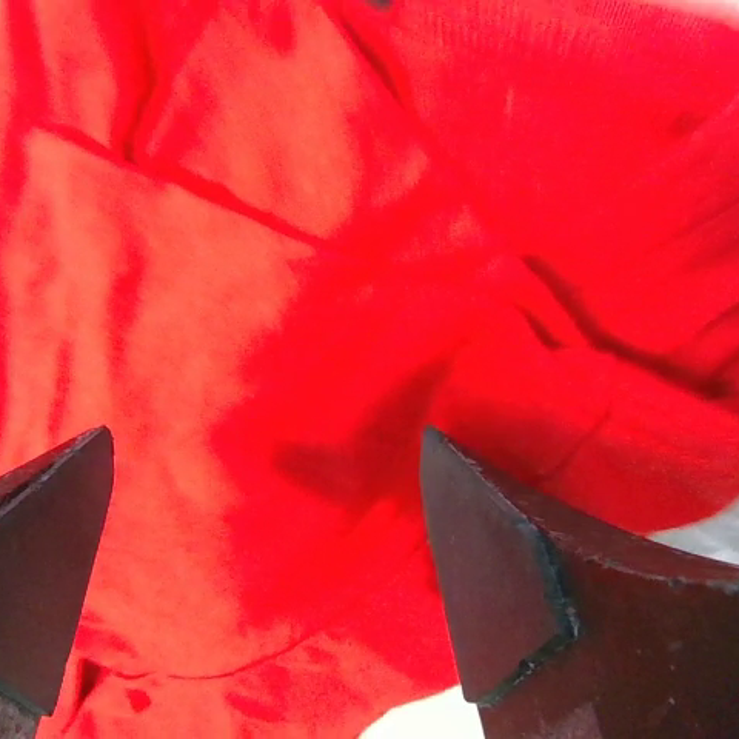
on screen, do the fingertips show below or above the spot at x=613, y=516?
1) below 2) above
2
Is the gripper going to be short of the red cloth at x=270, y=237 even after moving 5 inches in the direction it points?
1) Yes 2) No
2
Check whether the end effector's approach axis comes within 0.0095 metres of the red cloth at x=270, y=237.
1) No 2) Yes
1
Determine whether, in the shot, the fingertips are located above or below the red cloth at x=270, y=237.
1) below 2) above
1
